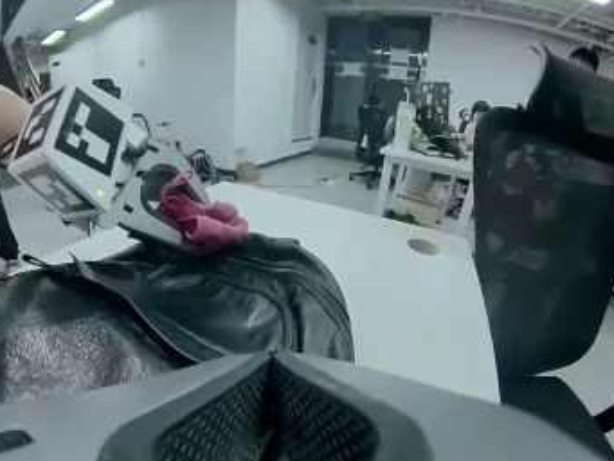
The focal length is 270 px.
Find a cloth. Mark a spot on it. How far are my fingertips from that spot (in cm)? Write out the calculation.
Where the fingertips would meet: pixel (258, 348), depth: about 10.7 cm
Cloth: pixel (215, 225), depth: about 26.6 cm
Ahead = object depth - fingertip depth = 26.6 - 10.7 = 15.9 cm
Right of the fingertips: about -5.3 cm
Down from the fingertips: about -4.8 cm
Distance = sqrt(ahead^2 + right^2 + down^2) = sqrt(15.9^2 + (-5.3)^2 + (-4.8)^2) = 17.4 cm
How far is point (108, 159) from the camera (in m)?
0.186
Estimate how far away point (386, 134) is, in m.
3.065
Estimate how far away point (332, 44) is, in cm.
430.4
